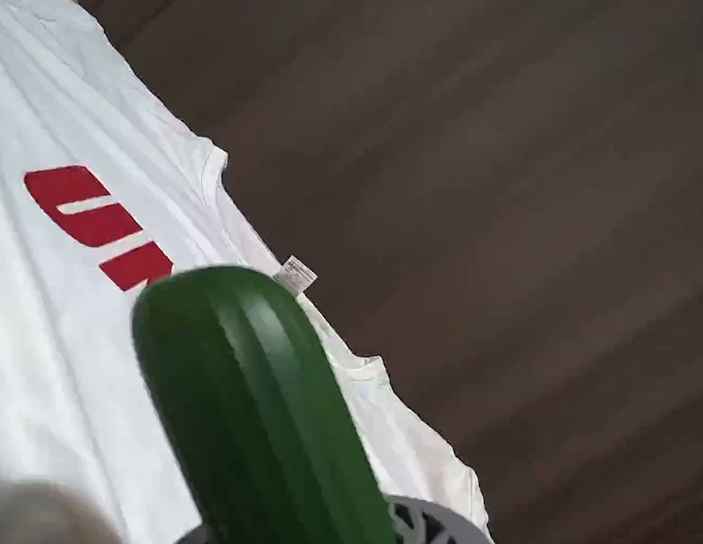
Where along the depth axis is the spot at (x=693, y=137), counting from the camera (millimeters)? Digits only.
964
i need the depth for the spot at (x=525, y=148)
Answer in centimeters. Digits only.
99.3
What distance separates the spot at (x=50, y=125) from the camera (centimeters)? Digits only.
22.8
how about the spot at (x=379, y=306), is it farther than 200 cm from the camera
no
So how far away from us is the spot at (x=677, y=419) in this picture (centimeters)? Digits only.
103.3
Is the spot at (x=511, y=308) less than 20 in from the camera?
no
